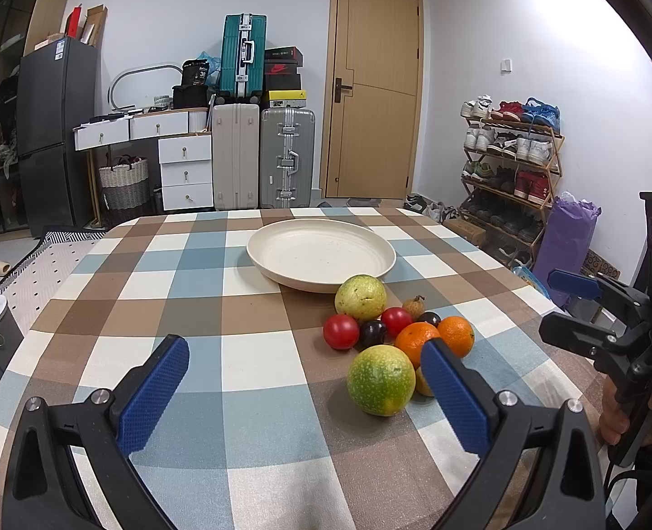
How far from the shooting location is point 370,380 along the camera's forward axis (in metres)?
0.17

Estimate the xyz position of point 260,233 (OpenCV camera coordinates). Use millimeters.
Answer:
(-94, -45, 395)

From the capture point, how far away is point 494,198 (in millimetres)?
1594

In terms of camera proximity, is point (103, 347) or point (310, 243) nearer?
point (103, 347)

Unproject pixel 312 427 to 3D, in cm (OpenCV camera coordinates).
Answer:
(-0.7, 11.2, 16.9)

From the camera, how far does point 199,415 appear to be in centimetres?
16.1

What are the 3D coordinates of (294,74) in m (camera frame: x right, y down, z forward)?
(-0.185, -1.268, 1.535)

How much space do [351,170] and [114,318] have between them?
2.35m

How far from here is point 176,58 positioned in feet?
4.61

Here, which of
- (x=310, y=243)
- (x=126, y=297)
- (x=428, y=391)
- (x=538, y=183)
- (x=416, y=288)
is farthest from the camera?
(x=538, y=183)

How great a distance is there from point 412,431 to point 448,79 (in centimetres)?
259.0

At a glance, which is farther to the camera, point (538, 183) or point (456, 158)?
point (456, 158)

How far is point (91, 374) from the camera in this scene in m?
0.16

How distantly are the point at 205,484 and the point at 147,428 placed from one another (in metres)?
0.10

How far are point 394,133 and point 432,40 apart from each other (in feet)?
3.57

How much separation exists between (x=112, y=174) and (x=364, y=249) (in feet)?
5.60

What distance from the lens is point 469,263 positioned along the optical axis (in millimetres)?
425

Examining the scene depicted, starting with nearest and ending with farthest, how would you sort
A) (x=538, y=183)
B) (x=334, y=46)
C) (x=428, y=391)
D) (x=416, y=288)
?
1. (x=428, y=391)
2. (x=416, y=288)
3. (x=538, y=183)
4. (x=334, y=46)

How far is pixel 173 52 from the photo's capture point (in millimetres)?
1371

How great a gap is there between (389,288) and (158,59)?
2.27 m

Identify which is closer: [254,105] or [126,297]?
[126,297]

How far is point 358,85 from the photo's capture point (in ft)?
6.53

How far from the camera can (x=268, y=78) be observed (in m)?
1.50
